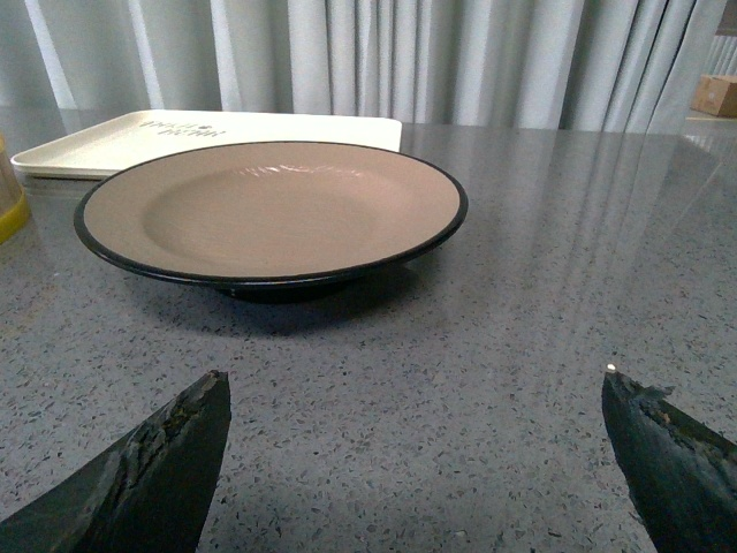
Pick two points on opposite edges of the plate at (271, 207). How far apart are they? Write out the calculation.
Actual size ≈ 19.9 cm
Edges: (74, 221), (463, 221)
Size in the image = 463 - 74 = 389 px
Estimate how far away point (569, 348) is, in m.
0.232
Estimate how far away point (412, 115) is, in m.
0.696
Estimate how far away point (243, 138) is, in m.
0.595
